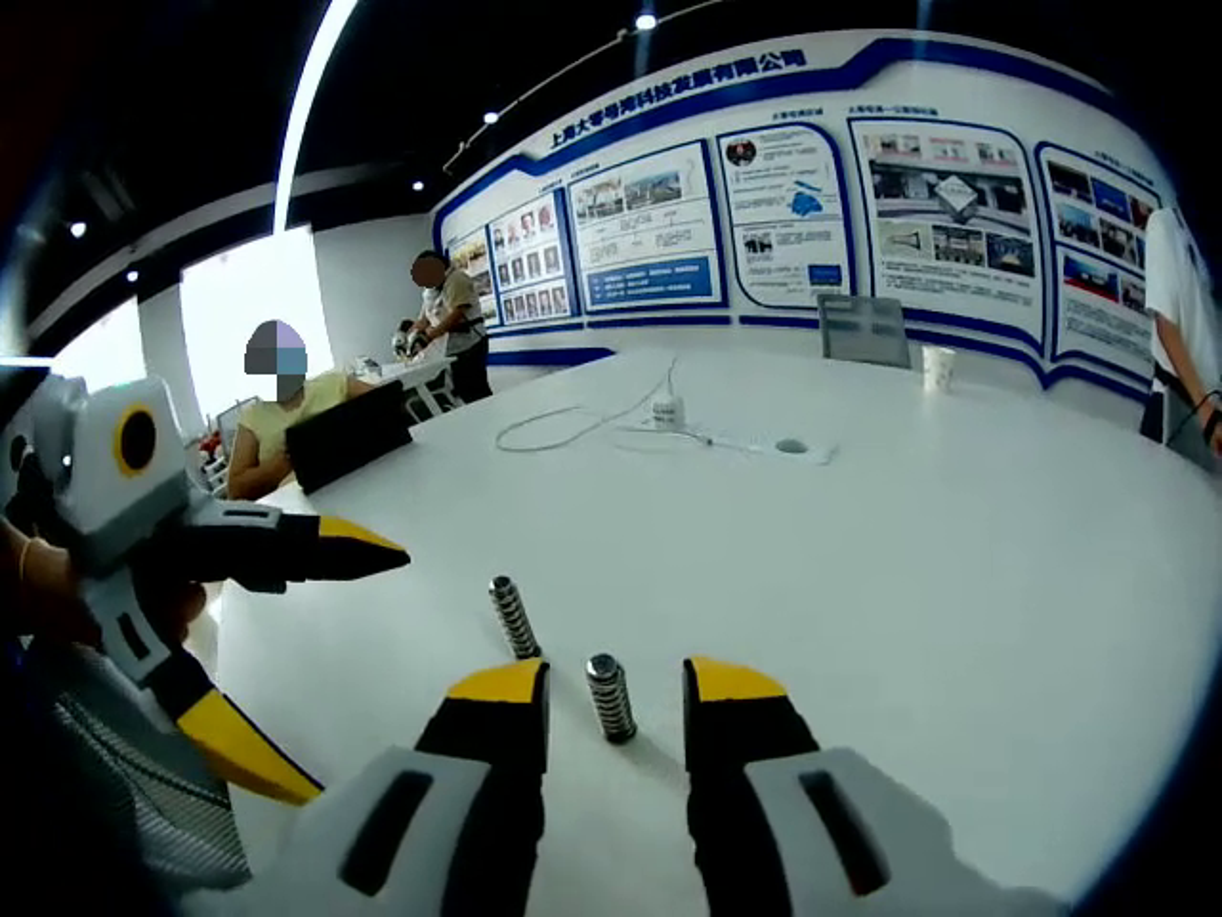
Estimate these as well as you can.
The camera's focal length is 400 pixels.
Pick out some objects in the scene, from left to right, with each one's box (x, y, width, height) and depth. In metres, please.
black laptop: [286, 380, 125, 113]; 0.552 m
metal spring: [489, 575, 53, 84]; 0.192 m
white power strip: [495, 355, 341, 109]; 0.510 m
metal spring: [586, 653, 52, 90]; 0.140 m
white power adapter: [651, 394, 34, 38]; 0.509 m
gray mesh chair: [817, 294, 96, 75]; 1.456 m
white paper cup: [922, 346, 33, 46]; 0.548 m

